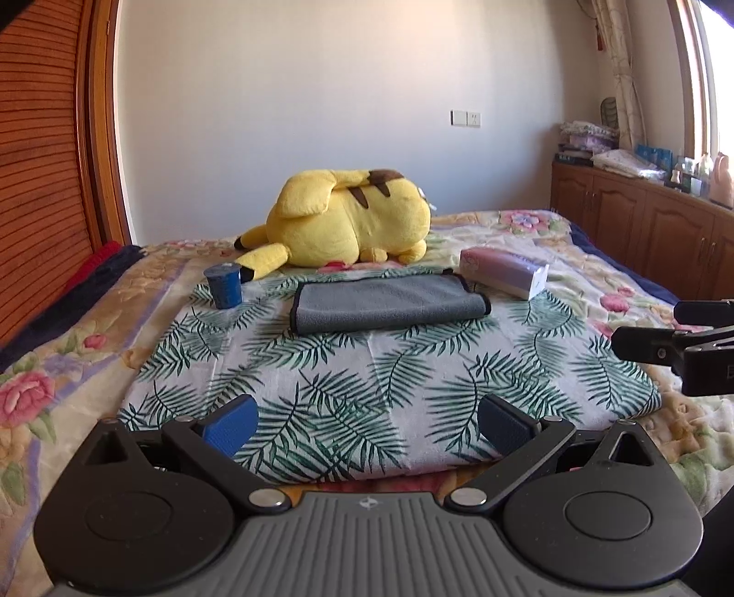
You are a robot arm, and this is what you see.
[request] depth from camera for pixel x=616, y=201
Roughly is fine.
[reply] 1.23 m
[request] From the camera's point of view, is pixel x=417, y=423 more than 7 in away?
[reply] yes
